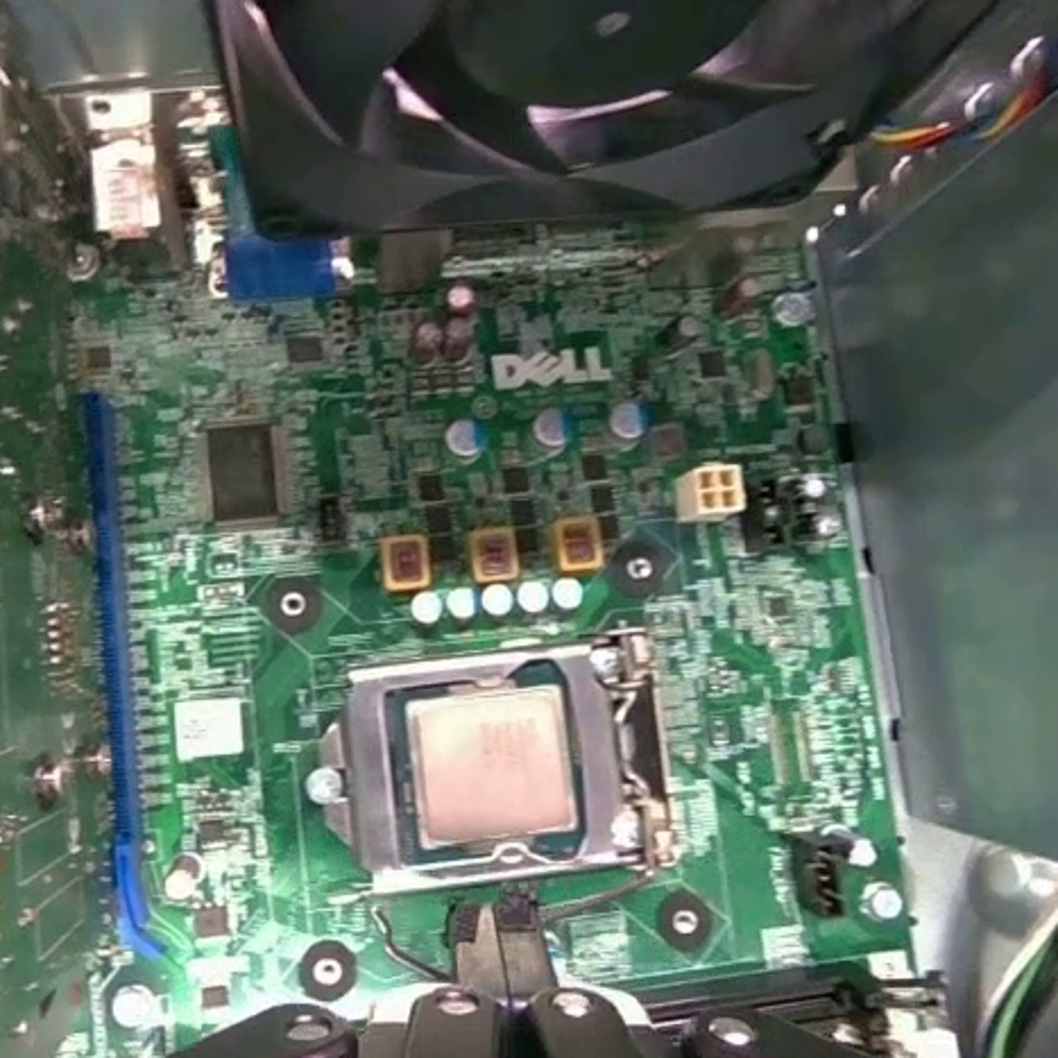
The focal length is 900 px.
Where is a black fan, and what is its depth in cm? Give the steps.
Position in the image: (386, 114)
Opposite edges: (234, 118), (877, 118)
Size in the image = 877 - 234 = 643 px
Physical size ≈ 9.4 cm
Distance = focal length * physical size / size in the image = 900 * 9.4 / 643 = 13.2 cm
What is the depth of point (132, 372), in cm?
19.3
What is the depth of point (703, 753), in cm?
19.4
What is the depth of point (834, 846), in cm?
18.4
